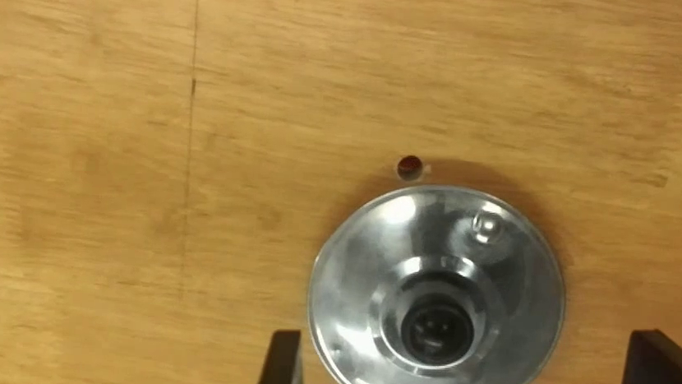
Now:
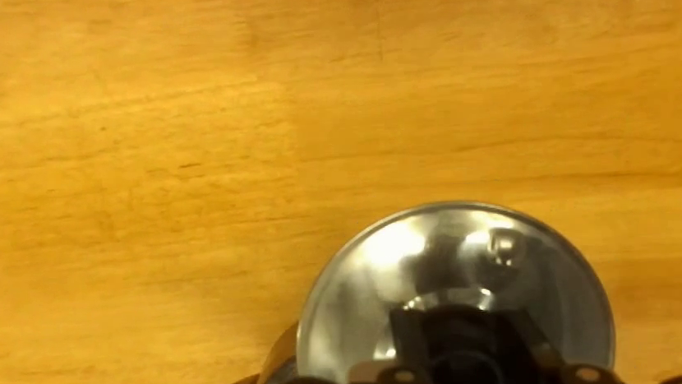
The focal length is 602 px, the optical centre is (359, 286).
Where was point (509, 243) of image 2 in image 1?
moved
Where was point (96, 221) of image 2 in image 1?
out of view
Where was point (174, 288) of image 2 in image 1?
out of view
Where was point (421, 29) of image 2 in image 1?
[234, 278]
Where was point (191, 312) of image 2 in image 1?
out of view
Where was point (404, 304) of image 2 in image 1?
moved
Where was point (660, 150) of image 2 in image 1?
out of view
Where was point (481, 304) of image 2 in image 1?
moved
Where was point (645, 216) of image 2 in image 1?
out of view
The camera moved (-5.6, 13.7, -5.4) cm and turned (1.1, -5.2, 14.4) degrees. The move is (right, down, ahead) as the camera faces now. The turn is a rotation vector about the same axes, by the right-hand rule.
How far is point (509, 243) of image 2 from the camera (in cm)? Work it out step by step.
In image 1: it moved, so can't triangulate
Estimated depth ~ 18.1 cm
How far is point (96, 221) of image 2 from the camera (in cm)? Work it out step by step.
In image 1: out of view, so can't triangulate
Estimated depth ~ 33.8 cm
